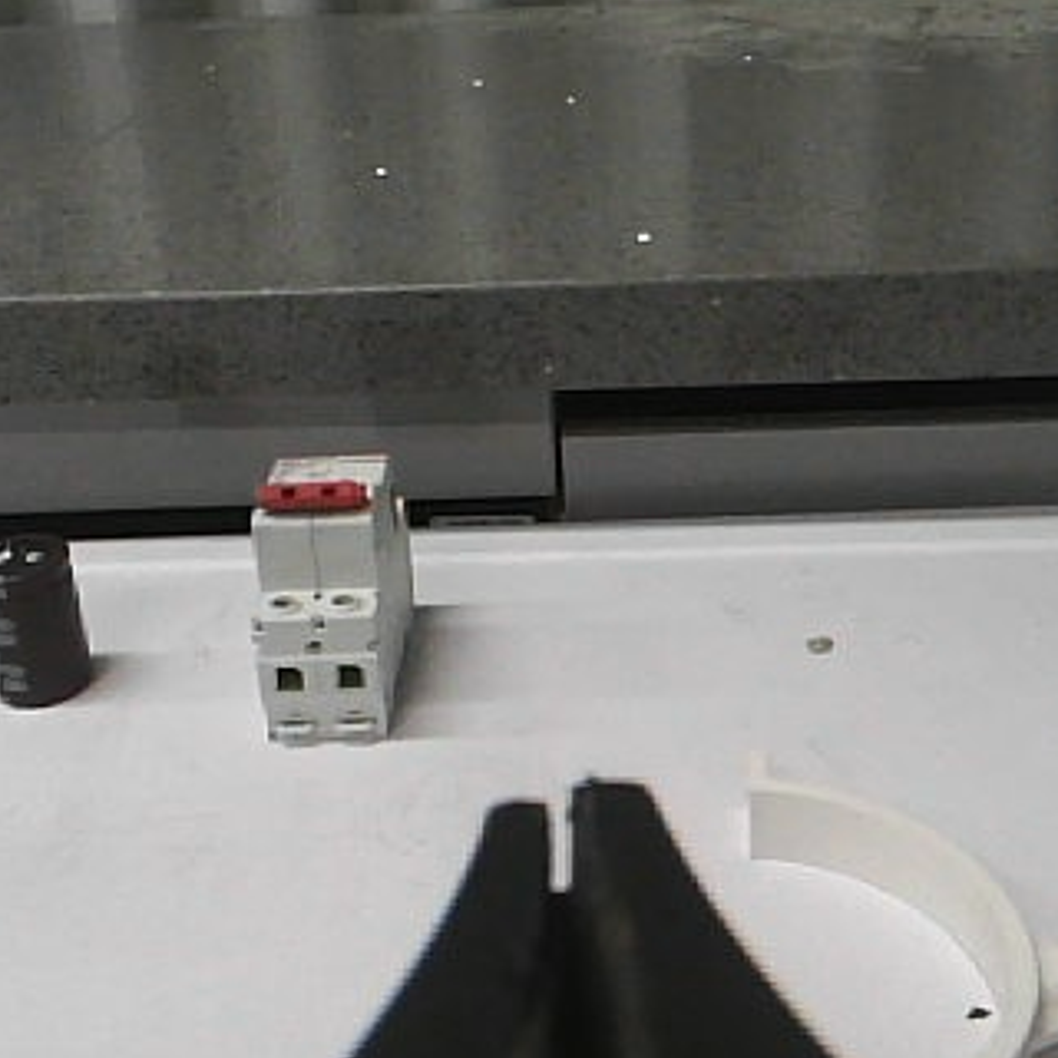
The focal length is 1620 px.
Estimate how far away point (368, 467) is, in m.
0.486
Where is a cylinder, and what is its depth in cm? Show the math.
Location: (24, 593)
Edges: (11, 537), (46, 705)
Size in pixels = sqrt((46 - 11)^2 + (705 - 537)^2) = 172 px
True size ≈ 5.3 cm
Distance from the camera = focal length * true size / size in pixels = 1620 * 5.3 / 172 = 49.9 cm
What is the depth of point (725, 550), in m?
0.568
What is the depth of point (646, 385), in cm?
55.1
